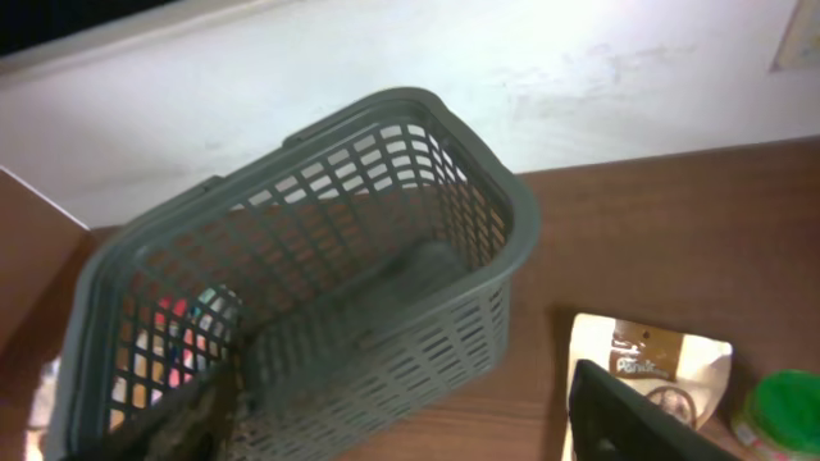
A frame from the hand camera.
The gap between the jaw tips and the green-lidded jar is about 17 in.
